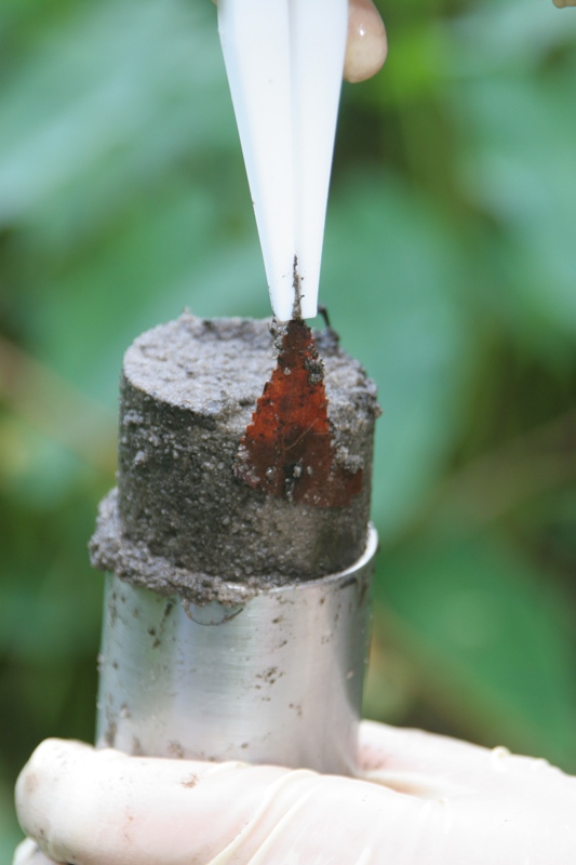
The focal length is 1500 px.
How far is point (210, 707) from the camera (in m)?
0.29
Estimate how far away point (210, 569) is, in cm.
28.8
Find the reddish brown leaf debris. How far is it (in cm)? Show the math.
Pixel: (295, 431)
Endpoints: (289, 323), (302, 503)
Size in pixels = √((302 − 289)² + (503 − 323)²) = 180 px
True size ≈ 3.4 cm
Distance from the camera = focal length × true size / size in pixels = 1500 × 3.4 / 180 = 28.3 cm
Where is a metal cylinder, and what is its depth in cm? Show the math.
Pixel: (238, 671)
Endpoints: (99, 684), (365, 659)
Size in pixels = √((365 − 99)² + (684 − 659)²) = 267 px
True size ≈ 5.3 cm
Distance from the camera = focal length × true size / size in pixels = 1500 × 5.3 / 267 = 29.8 cm
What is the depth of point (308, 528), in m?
0.29
